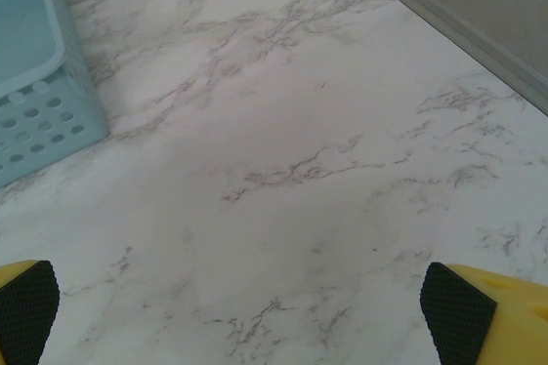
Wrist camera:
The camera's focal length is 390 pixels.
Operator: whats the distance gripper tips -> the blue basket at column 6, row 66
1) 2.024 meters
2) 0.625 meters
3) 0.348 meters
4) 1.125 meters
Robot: 3)
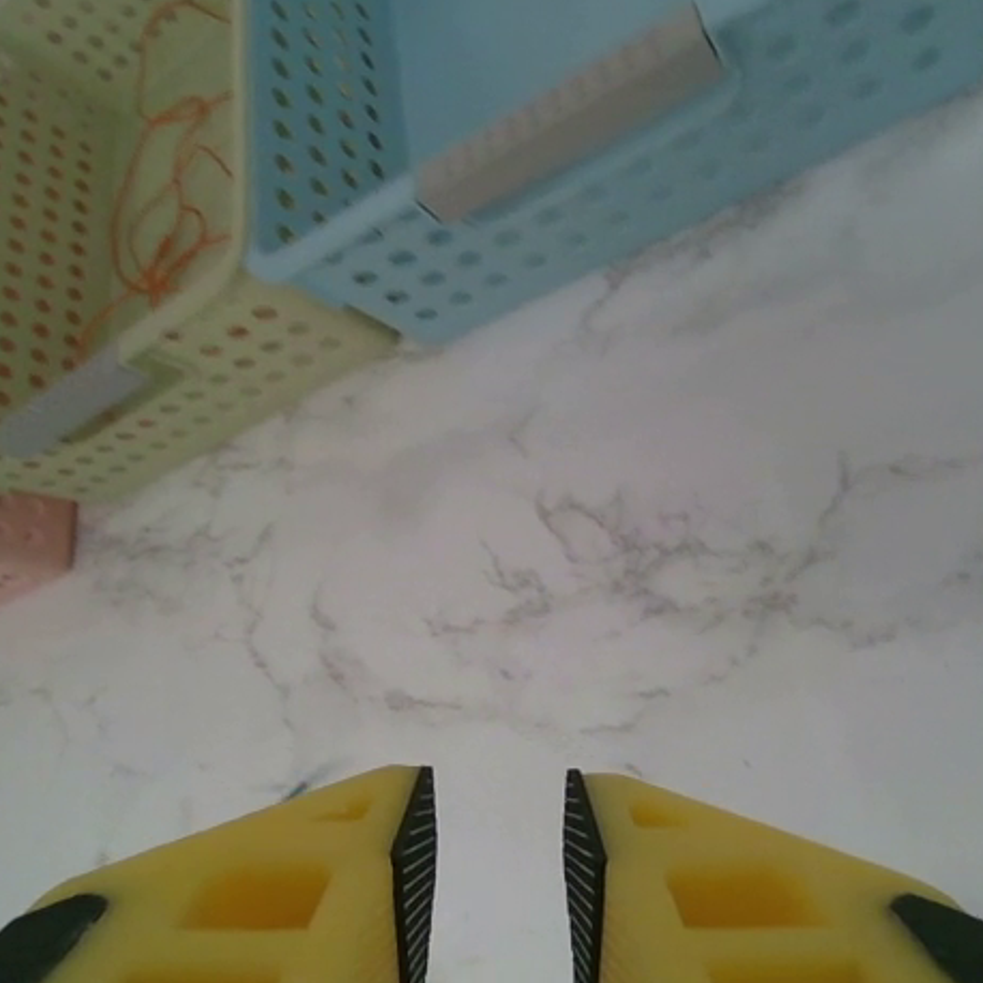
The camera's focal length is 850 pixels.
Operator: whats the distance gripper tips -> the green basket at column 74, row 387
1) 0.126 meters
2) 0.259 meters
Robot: 2)
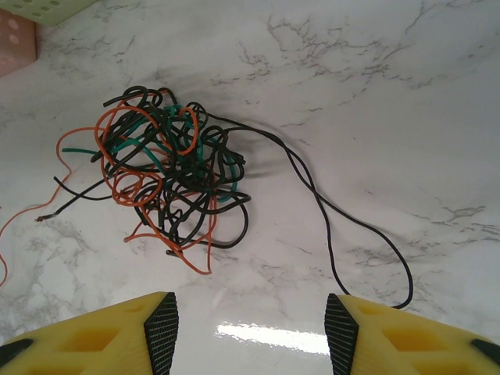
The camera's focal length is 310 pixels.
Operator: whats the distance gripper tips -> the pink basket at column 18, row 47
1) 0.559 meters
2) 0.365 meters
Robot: 2)
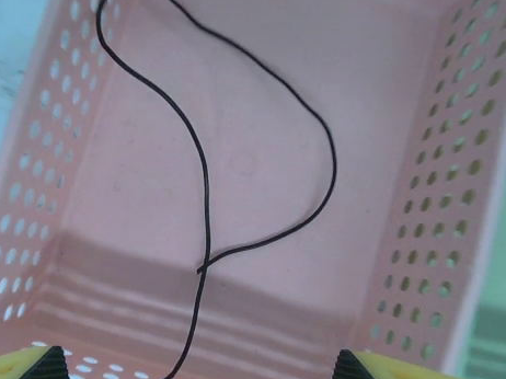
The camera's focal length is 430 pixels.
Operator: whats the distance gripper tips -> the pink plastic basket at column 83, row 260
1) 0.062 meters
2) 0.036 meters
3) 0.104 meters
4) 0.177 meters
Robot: 4)
